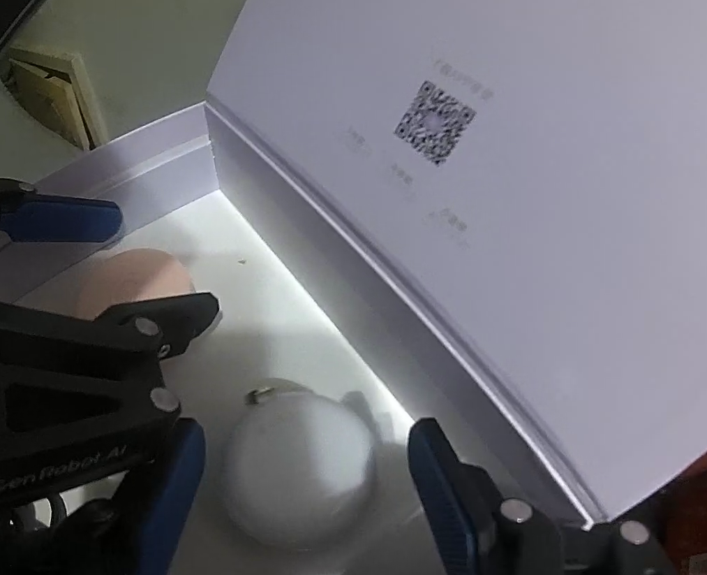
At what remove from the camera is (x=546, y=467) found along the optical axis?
0.337ft

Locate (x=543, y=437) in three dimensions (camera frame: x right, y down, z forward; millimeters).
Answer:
(53, 40, 104)

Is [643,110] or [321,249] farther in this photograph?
[321,249]

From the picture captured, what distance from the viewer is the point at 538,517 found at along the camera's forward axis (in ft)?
0.236

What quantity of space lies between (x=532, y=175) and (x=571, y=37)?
1.53 inches

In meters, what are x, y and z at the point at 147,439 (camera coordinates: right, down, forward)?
(-0.045, 0.034, 0.083)

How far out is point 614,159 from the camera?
3.32 inches

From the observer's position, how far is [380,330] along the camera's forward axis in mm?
149

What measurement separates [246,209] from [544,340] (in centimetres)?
14.8

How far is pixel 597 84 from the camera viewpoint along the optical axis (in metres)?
0.083

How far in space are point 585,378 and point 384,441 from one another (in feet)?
0.276

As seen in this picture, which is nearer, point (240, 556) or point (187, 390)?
point (240, 556)

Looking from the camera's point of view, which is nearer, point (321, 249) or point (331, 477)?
point (331, 477)

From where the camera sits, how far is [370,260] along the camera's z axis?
0.436ft

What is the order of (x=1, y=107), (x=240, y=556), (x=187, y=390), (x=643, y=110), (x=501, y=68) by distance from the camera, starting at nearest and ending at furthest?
1. (x=643, y=110)
2. (x=501, y=68)
3. (x=240, y=556)
4. (x=187, y=390)
5. (x=1, y=107)

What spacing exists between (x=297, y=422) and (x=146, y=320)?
0.173 ft

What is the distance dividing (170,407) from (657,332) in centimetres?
11.5

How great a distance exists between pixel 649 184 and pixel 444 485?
0.269 ft

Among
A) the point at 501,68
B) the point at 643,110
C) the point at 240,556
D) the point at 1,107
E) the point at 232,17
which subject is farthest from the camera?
the point at 1,107

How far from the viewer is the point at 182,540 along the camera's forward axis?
0.127m

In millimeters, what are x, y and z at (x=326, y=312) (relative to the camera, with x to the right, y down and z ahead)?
(-11, 11, 180)

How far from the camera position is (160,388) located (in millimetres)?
90

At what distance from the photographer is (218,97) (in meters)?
0.172
